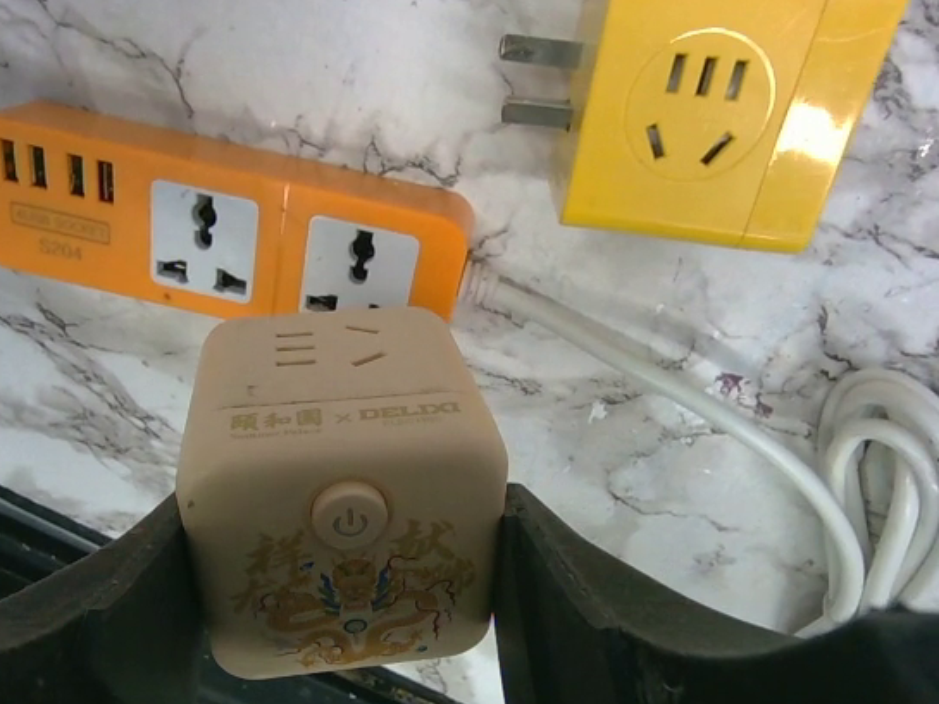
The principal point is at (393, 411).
x, y, z in millimetres of the orange power strip relative to the camera (x right, y down, z forward)?
Answer:
(-93, -66, 209)
